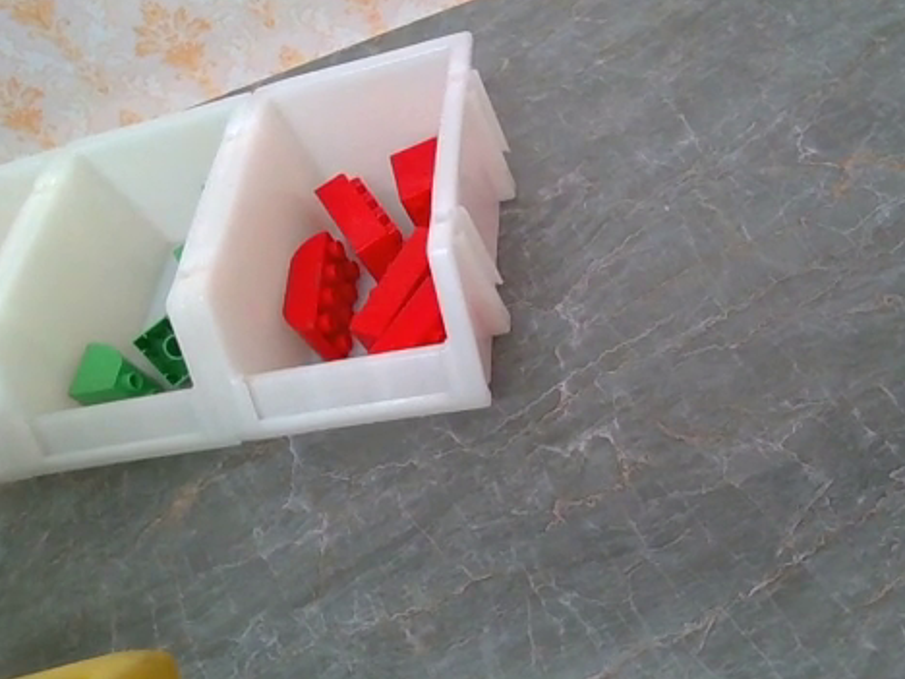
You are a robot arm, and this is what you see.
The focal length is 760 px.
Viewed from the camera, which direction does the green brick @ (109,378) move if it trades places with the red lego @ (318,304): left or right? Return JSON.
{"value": "right"}
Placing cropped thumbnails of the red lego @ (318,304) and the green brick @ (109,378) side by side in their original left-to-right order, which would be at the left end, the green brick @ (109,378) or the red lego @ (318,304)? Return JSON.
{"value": "the green brick"}
